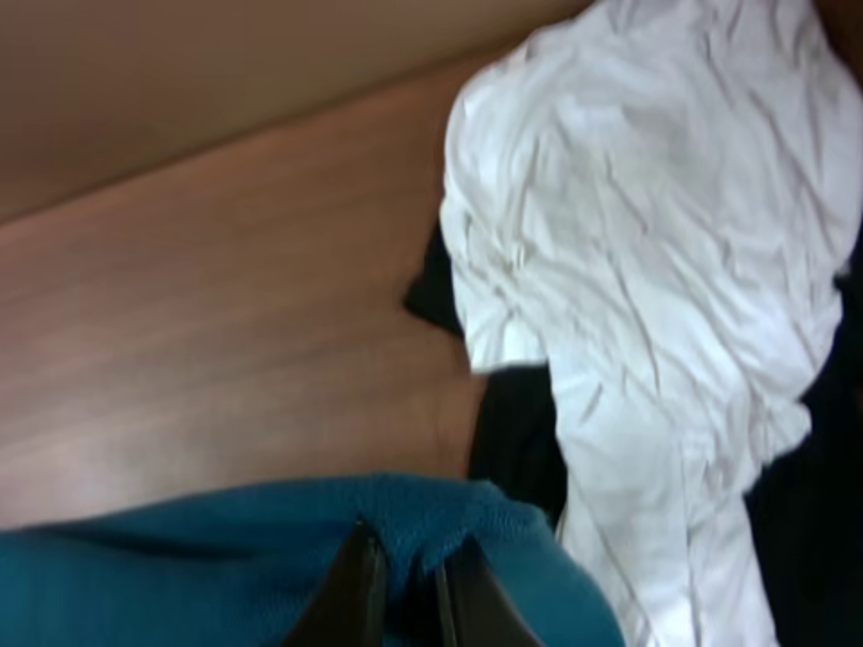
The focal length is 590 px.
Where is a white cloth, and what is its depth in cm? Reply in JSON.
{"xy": [658, 142], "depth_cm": 46.4}
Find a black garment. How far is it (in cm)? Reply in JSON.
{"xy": [809, 500], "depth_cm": 38.3}
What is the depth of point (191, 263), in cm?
53.8
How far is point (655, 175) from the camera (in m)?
0.456
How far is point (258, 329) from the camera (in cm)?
50.7
